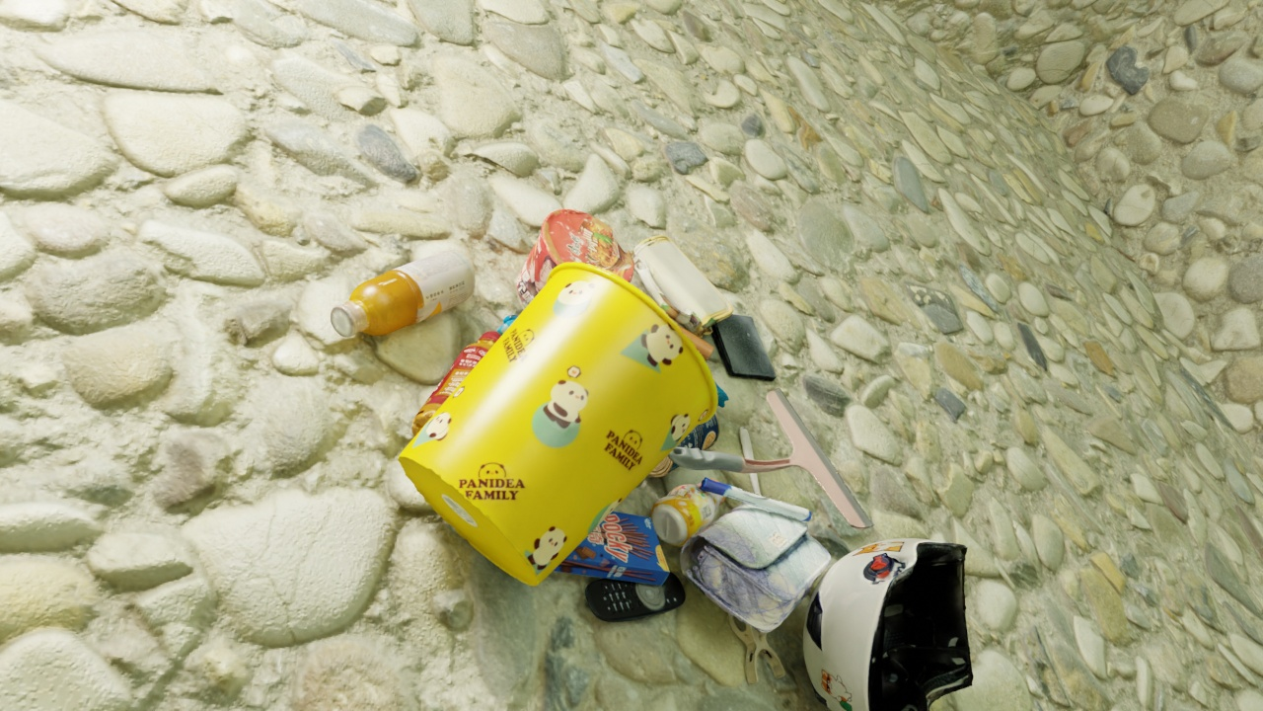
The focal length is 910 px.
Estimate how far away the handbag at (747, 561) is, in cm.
107.4
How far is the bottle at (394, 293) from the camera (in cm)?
105.3
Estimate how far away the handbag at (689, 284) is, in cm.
131.7
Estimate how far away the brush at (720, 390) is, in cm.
120.2
